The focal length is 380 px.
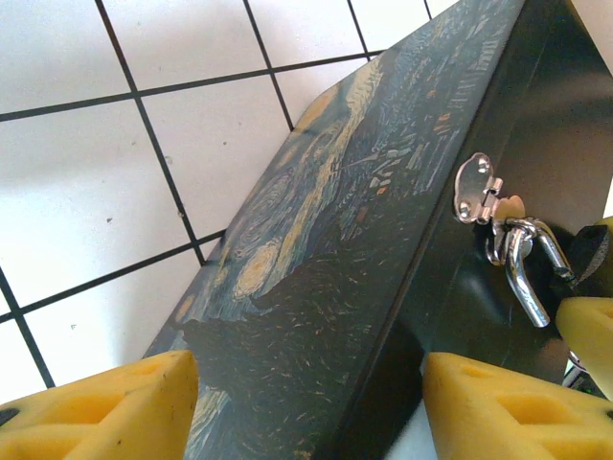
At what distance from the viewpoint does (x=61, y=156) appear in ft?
0.696

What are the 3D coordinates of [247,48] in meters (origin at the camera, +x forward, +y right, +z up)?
(0.275, -0.042, 0.134)

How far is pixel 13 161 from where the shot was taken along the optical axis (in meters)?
0.201

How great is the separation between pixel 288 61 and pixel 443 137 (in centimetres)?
20.8

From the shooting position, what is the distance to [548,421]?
0.226 feet

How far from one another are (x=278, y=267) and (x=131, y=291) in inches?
4.68

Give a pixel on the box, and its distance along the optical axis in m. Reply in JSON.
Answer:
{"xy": [316, 240], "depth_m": 0.142}

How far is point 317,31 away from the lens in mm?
306

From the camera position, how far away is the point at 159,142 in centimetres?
23.9

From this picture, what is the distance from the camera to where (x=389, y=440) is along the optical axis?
88 mm

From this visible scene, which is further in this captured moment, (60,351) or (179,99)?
(179,99)

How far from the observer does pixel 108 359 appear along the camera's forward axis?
0.707 feet

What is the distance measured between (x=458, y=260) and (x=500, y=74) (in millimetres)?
63

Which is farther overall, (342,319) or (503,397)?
(342,319)

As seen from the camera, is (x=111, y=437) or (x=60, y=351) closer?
(x=111, y=437)

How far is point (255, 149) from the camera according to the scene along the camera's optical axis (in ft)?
0.890

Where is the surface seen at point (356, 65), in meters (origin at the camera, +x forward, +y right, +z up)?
(0.324, 0.045, 0.143)

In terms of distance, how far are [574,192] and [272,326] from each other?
125 millimetres
